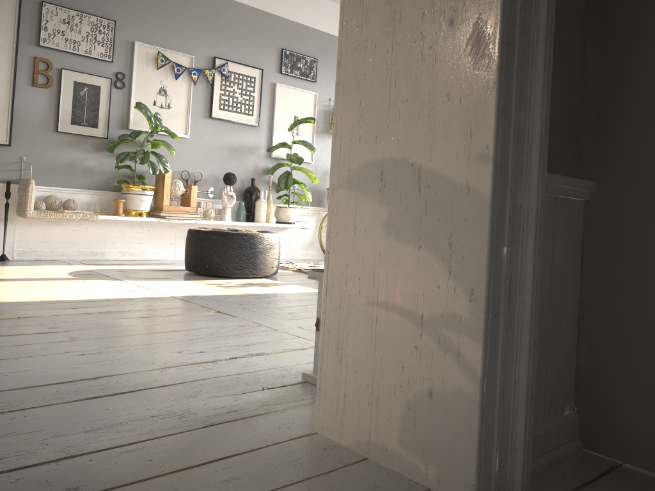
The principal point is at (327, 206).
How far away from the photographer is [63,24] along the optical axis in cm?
464

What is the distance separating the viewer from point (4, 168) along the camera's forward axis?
441cm

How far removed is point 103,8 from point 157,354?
3.98 metres

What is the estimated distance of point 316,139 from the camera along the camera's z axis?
649cm

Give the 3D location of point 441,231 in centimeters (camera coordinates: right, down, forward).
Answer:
(21, 5, 104)

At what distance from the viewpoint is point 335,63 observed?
21.8 ft

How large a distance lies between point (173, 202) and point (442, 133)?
4.61 m

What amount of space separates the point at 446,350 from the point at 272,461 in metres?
0.41

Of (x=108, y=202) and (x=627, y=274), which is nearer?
(x=627, y=274)

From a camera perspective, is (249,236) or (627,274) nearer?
(627,274)

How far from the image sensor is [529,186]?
102cm

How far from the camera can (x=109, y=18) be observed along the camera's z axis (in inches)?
193

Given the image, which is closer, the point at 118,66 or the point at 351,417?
the point at 351,417

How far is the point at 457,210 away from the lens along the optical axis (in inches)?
40.0

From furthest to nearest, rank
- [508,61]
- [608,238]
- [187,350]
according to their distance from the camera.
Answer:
[187,350] > [608,238] > [508,61]

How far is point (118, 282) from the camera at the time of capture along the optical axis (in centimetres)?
353

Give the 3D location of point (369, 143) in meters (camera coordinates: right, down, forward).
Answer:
(0.09, -0.13, 1.19)

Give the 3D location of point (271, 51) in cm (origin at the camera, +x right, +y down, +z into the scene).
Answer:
(-60, -166, 604)

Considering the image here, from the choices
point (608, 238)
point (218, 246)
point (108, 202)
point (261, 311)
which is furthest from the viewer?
point (108, 202)

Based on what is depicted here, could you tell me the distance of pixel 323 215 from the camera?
659cm

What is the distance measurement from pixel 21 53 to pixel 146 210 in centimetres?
156

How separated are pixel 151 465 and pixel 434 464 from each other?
0.52 metres

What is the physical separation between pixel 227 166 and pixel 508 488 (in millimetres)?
4987
